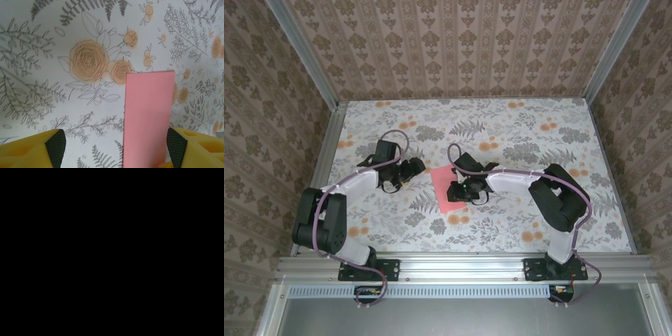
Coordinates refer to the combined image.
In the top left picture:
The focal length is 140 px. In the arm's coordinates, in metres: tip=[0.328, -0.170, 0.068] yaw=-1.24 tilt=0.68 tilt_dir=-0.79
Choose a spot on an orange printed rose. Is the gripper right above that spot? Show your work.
Orange printed rose: at (120, 70)
Spot straight below the gripper: (84, 111)
Error right in the picture ≈ 0.046 m
Error up in the picture ≈ 0.038 m
Picture right, in the arm's axes = (cos(yaw), sin(yaw)) = (cos(-1.24), sin(-1.24)) = (0.325, -0.946)
Picture up, in the arm's axes = (-sin(yaw), cos(yaw)) = (0.946, 0.325)
Move = error right · picture right + error up · picture up = 0.046 · (0.325, -0.946) + 0.038 · (0.946, 0.325) = (0.051, -0.031) m
Goal = tip + move = (0.328, -0.170) + (0.051, -0.031) = (0.379, -0.201) m
Length of the move = √(0.051² + (-0.031)²) = 0.060 m
Lined up (within 0.02 m)? 0.060 ≥ 0.02, so no
